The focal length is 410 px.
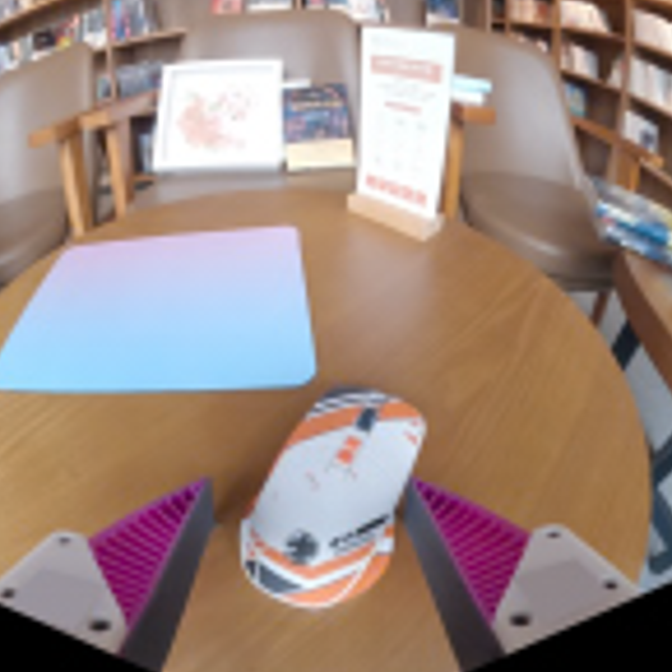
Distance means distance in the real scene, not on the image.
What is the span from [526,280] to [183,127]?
79.5cm

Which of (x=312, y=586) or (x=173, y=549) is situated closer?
(x=173, y=549)

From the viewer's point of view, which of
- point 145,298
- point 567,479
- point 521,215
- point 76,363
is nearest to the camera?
point 567,479

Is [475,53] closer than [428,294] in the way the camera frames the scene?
No

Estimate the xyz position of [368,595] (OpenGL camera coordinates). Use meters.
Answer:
(0.017, -0.122, -0.162)

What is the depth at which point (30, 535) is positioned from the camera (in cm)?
15.6

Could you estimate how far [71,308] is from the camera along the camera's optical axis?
0.975 ft

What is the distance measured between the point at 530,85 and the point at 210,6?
155.4cm

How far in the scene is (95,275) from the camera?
33.3 cm

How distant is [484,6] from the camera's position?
4.260 ft

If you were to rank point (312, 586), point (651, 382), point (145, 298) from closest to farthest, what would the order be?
1. point (312, 586)
2. point (145, 298)
3. point (651, 382)

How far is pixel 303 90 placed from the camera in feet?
2.632

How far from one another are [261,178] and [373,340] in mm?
605

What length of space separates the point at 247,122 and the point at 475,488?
0.860 metres

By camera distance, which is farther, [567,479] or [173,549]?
[567,479]

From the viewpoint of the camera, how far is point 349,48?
0.811m

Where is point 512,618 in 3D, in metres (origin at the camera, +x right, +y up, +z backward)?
(0.038, -0.060, -0.063)

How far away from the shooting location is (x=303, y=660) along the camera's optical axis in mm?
136

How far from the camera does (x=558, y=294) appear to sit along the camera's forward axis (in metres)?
0.348

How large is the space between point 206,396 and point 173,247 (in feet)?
0.636

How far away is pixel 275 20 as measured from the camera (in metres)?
0.779

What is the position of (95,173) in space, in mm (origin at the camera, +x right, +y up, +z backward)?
(-586, 401, -810)

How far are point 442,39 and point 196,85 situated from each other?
71.7cm
